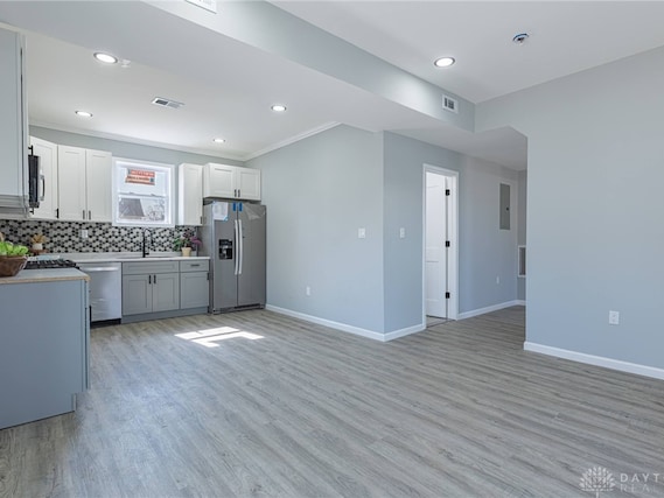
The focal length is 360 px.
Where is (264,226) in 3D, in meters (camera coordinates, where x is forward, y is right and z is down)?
(5.94, -1.10, -0.36)

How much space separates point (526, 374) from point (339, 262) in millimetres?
2378

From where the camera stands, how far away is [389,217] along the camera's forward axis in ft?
13.5

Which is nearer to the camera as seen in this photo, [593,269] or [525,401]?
[525,401]

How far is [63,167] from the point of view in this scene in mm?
4724

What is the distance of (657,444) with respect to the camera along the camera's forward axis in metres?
1.97

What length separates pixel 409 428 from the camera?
216 cm

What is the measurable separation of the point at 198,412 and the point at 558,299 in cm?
328

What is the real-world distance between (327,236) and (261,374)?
220 centimetres

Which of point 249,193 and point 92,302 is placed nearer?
point 92,302

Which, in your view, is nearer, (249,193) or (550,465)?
(550,465)

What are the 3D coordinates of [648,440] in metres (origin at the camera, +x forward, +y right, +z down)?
(2.02, 1.77, 1.07)

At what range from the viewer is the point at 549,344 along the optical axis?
355cm

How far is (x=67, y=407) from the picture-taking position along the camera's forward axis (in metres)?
2.36

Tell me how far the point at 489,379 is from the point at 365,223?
82.2 inches

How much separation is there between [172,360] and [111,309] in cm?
200

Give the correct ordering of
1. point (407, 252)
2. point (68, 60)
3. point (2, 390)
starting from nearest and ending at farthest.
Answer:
point (2, 390)
point (68, 60)
point (407, 252)

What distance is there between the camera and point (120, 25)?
6.79 feet

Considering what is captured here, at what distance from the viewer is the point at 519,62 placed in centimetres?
314

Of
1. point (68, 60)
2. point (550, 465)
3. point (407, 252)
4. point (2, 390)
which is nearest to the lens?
point (550, 465)

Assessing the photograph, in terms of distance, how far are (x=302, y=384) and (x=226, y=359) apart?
95cm

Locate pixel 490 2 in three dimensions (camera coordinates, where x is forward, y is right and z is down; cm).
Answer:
(236, 104, -161)

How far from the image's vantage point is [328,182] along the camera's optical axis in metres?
4.75
